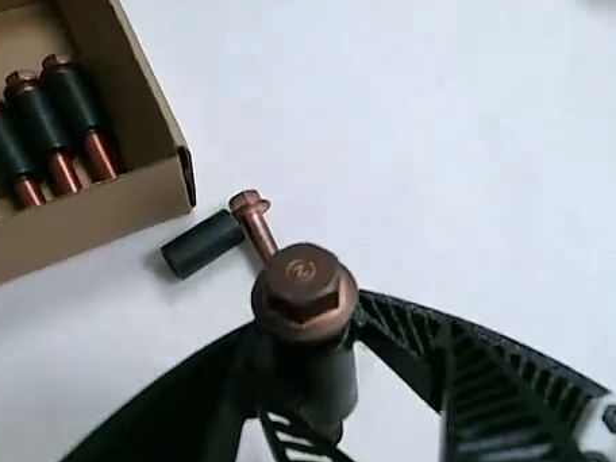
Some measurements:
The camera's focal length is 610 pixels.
Quick check: how far is point (524, 149) from the cardboard box located at (22, 250)?
a: 24.3 centimeters
b: 50.7 centimeters
c: 11.7 centimeters
d: 105.5 centimeters
a: 24.3 centimeters
Compute the depth of point (368, 280) in camera coordinates.
a: 3.3 centimeters
b: 28.0 centimeters
c: 13.7 centimeters
d: 6.7 centimeters
b: 28.0 centimeters
I need to know if point (199, 316) is closer than 12 centimeters to the camera.
a: Yes
b: No
b: No
What's the distance between point (439, 27) and point (515, 337)?
a: 18.1 centimeters
b: 10.7 centimeters
a: 18.1 centimeters
i need the depth for point (439, 27)
a: 16.4 centimeters
b: 35.0 centimeters
c: 23.9 centimeters
d: 51.1 centimeters
b: 35.0 centimeters
I need the actual distance from point (584, 170) to point (389, 458), not the on-screen one.
a: 17.6 centimeters
b: 8.3 centimeters
c: 37.2 centimeters
a: 17.6 centimeters
Is the separation between the cardboard box located at (22, 250) and the camera under 46 centimeters?
a: No
b: Yes
b: Yes
